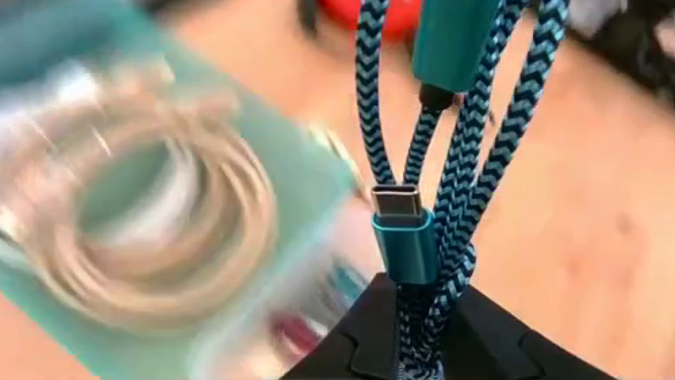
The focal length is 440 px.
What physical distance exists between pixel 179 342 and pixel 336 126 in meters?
0.22

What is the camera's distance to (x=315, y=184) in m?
0.32

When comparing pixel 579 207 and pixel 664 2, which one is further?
pixel 664 2

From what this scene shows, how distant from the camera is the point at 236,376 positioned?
280 millimetres

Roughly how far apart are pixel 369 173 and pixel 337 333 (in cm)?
31.0

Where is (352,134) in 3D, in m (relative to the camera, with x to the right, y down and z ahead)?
(0.014, -0.050, 0.400)

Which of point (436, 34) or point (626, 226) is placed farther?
point (626, 226)

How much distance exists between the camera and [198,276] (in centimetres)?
29.4

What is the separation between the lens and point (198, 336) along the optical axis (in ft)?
0.95

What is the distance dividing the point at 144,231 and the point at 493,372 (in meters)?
0.28

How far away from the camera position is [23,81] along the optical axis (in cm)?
34.1

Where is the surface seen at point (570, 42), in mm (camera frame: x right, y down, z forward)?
(293, -186, 536)

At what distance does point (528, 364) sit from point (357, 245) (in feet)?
0.93

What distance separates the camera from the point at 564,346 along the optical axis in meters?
0.33

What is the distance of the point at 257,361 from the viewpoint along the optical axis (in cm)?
28.6

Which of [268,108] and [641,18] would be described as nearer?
[268,108]

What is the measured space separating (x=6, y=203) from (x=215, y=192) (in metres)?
0.12

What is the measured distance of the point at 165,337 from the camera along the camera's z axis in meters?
0.29

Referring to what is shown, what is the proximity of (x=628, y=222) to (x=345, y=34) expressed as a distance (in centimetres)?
34.1

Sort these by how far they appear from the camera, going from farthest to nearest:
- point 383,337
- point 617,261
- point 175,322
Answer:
point 617,261, point 175,322, point 383,337

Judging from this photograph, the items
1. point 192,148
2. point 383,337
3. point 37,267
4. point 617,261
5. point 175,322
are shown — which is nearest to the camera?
point 383,337

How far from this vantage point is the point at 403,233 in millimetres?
91

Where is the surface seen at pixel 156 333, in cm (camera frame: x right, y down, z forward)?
(-11.6, 9.2, 28.6)
